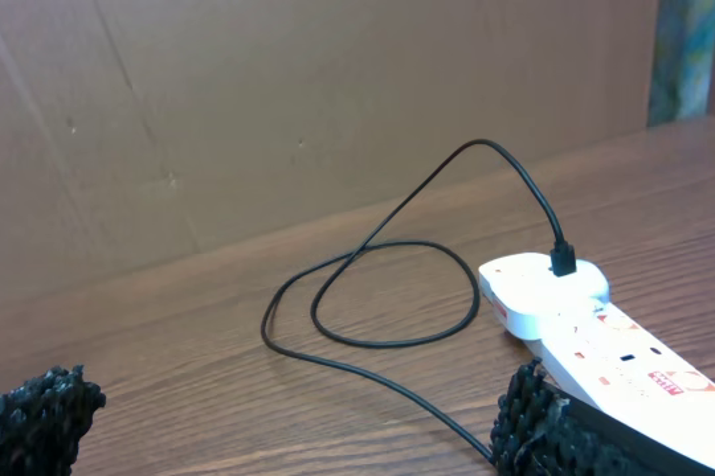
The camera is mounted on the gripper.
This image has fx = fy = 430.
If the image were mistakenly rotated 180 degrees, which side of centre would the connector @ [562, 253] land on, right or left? Left
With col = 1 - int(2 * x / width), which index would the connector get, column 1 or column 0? Column 0
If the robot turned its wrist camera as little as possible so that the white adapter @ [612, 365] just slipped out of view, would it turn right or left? Left
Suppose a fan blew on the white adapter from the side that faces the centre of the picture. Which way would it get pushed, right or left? Right
